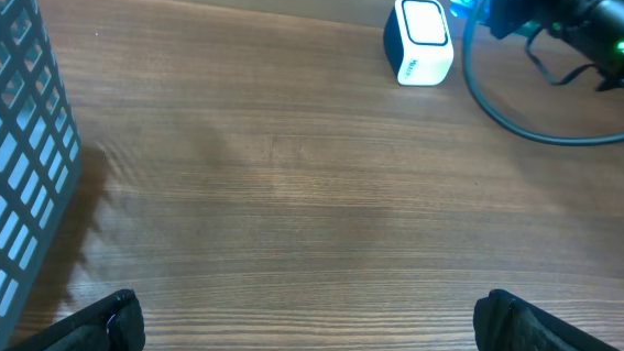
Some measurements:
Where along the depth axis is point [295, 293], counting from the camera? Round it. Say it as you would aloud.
thirty-six centimetres
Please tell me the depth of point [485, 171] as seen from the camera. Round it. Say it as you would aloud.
fifty-one centimetres
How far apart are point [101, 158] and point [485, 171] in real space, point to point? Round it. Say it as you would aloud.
fifty centimetres
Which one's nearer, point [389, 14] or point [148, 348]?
point [148, 348]
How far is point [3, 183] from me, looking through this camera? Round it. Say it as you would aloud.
twenty-four centimetres
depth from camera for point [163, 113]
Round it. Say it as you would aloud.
forty-six centimetres
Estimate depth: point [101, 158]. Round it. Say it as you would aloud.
forty-one centimetres
